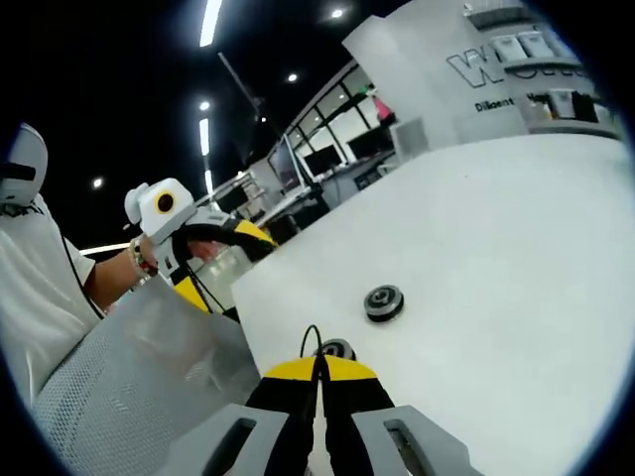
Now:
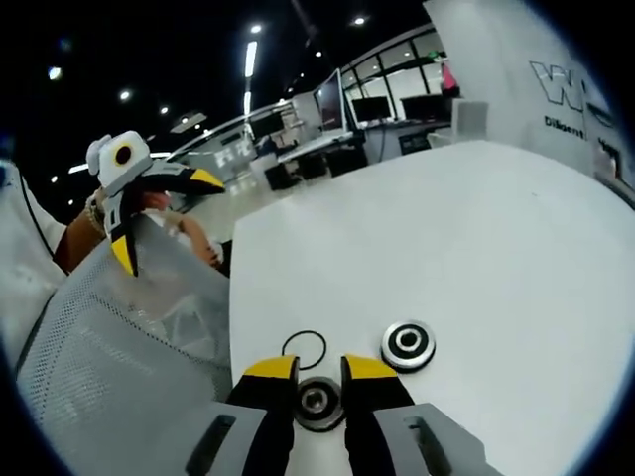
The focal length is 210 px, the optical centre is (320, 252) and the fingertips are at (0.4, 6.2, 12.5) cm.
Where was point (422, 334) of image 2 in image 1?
[390, 290]
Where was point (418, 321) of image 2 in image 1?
[387, 285]
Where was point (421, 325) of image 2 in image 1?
[389, 287]
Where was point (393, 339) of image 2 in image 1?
[370, 300]
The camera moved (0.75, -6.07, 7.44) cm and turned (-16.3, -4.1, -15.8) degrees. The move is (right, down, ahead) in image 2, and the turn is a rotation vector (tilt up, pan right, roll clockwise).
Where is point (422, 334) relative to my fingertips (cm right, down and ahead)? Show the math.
Same point in image 1: (390, 290)
Lens distortion: too large to triangulate
Depth ≈ 13.5 cm
Right of the camera ≈ 7.6 cm
Down from the camera ≈ 6.1 cm
Offset = (right, down, depth) − fingertips = (7.6, 6.1, 13.5) − (0.4, 6.2, 12.5) = (7.2, -0.1, 1.0) cm
Between the fingers? no
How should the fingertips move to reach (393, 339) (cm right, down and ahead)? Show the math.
Same point in image 1: (370, 300)
Lens distortion: small
Without the rotation = (370, 300) rotated by (16.3, 4.1, 15.8) degrees = (377, 254)
Parallax in y = 254 − 339 = -85 px
Pixels from centre = 254 − 252 = 2 px
Depth = (focal length × move down − pixels from centre × move ahead) / parallax = (210 × (-6.07) − 2 × 7.44) / (-85) = (-1274.7 − 14.88) / (-85) = -1289.58 / (-85) = 15.2 cm
Right of the camera ≈ 5.9 cm
Down from the camera ≈ 7.0 cm
Offset = (right, down, depth) − fingertips = (5.9, 7.0, 15.2) − (0.4, 6.2, 12.5) = (5.5, 0.8, 2.7) cm
Between the fingers? no
